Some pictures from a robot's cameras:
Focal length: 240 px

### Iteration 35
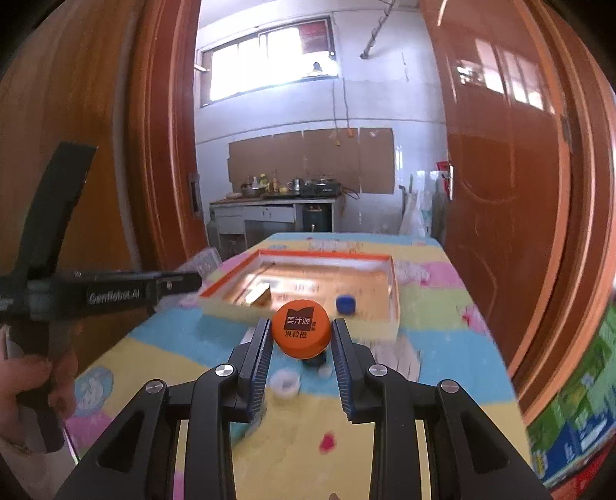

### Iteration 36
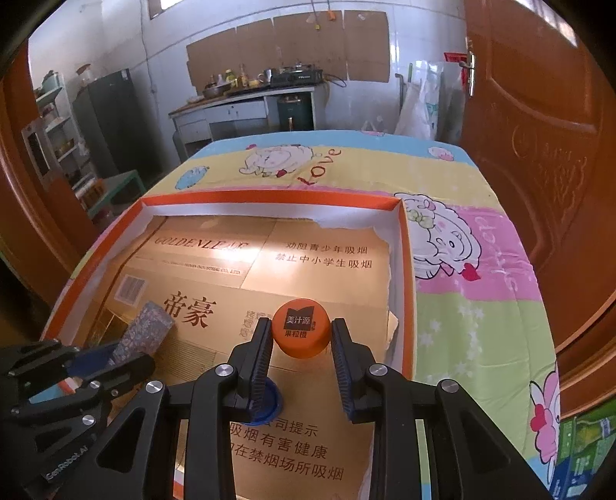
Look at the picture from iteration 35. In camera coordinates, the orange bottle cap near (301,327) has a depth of 112 mm.
